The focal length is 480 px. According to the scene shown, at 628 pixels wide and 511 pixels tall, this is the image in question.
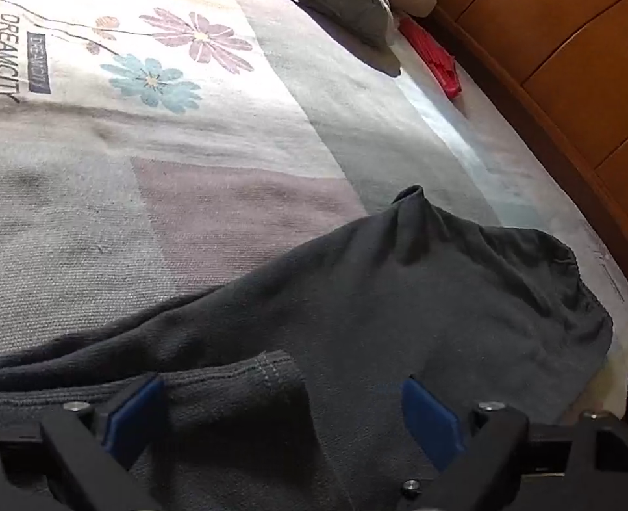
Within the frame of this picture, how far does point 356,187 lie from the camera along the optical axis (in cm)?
36.4

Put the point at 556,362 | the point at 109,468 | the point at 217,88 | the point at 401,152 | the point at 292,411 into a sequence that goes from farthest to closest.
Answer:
1. the point at 401,152
2. the point at 556,362
3. the point at 217,88
4. the point at 292,411
5. the point at 109,468

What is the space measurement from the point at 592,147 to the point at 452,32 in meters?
0.45

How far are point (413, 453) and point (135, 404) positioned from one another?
0.487ft

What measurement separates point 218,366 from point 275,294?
0.162ft

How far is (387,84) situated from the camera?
1.940 ft

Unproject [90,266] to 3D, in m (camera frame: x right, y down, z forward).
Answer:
(-0.092, 0.004, 0.186)

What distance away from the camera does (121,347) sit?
158 mm

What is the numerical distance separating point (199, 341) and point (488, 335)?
231 millimetres

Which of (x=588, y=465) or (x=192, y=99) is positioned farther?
(x=192, y=99)

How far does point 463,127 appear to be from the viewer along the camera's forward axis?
0.69m

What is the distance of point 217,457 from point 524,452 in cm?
10.5

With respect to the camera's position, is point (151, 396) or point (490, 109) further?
point (490, 109)

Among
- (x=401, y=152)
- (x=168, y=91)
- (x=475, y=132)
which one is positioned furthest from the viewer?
(x=475, y=132)

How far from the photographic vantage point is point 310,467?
0.17 m

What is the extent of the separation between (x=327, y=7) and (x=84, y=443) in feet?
2.17

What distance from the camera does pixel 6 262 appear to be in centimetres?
16.1

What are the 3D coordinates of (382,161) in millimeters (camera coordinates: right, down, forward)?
(61, -83, 421)

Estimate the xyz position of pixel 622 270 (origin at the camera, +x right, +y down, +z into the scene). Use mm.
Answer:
(616, 25, 824)

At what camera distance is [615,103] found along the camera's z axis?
843mm

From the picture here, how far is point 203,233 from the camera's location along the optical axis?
239 mm

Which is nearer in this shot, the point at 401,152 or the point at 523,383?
the point at 523,383

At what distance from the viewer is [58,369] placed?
138 mm
